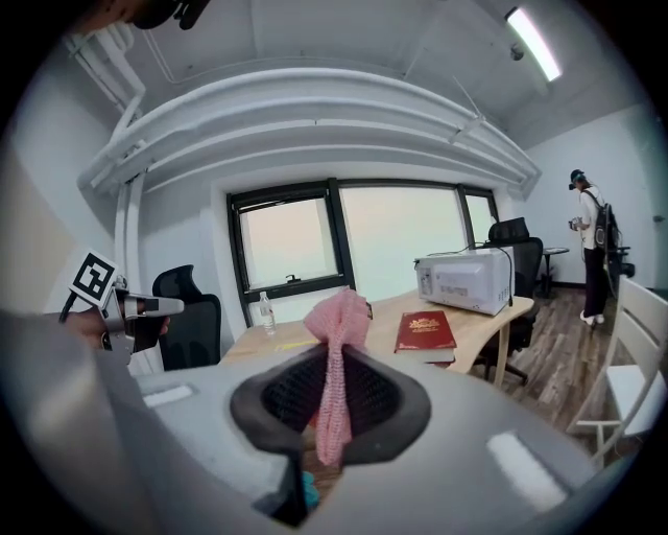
Is the point at 401,218 at less than 110 centimeters from the camera?
no
Quick one: depth of the point at 382,281 in centimetres? Round it.
The z-distance from the camera to the point at 382,281 is 143 centimeters.
How far apart, point to point, are the point at 247,312 and the point at 415,162 in centimetres? Round it.
The point at 247,312 and the point at 415,162 are 199 centimeters apart.
Compare the point at 357,239 with the point at 329,158: which one is closer to the camera?
From the camera's viewpoint, the closer of the point at 357,239 and the point at 329,158 is the point at 329,158.
How far does the point at 247,312 lie from the point of view of this shot in centimetres? Round it.
The distance from the camera to the point at 247,312 comes out to 119 centimeters.
